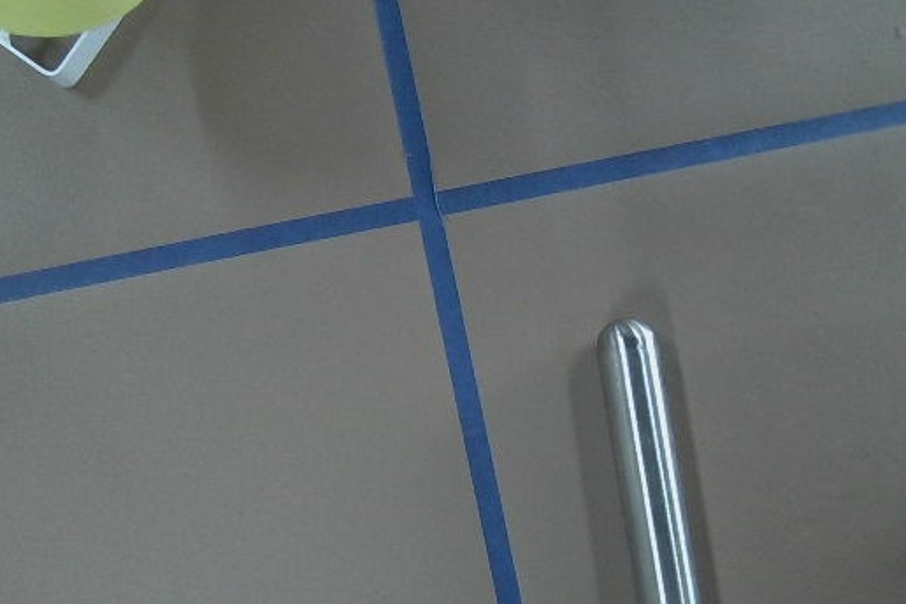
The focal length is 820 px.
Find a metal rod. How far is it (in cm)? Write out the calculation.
Position in the image: (636, 401)
Edges: (630, 543), (688, 533)
Size in the image = √((688 − 630)² + (543 − 533)²) = 59 px
Actual size ≈ 2.3 cm
Depth = focal length × actual size / size in the image = 820 × 2.3 / 59 = 32.0 cm
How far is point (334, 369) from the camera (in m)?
0.330
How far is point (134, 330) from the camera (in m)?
0.325
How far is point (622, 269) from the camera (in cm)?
33.5
